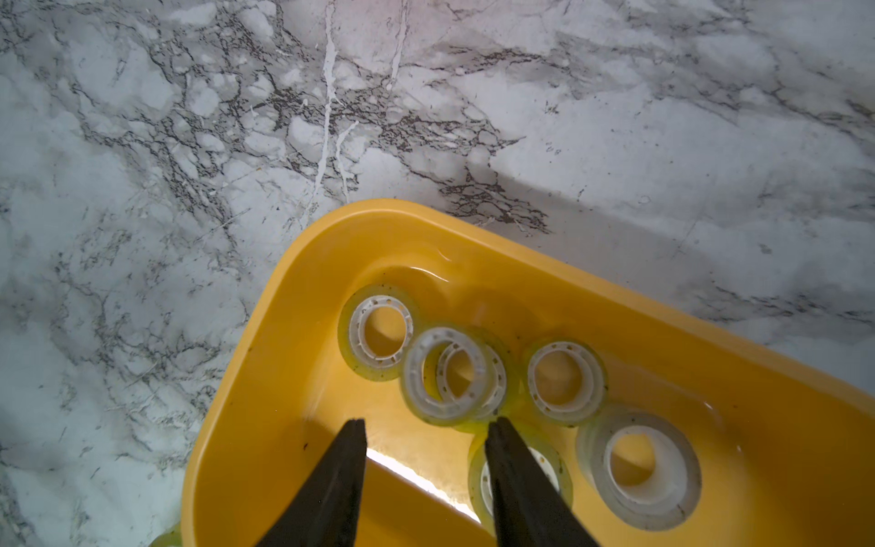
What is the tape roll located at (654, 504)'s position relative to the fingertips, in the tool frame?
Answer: right 10.2 cm / down 6.4 cm / forward 1.8 cm
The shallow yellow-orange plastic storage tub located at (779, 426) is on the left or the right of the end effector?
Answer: right
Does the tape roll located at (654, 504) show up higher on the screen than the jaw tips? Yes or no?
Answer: no
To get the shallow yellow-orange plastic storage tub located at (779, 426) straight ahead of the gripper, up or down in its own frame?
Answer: down
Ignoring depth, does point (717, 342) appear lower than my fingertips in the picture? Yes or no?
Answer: no
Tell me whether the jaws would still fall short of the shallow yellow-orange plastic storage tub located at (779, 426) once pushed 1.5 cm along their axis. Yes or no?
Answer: yes
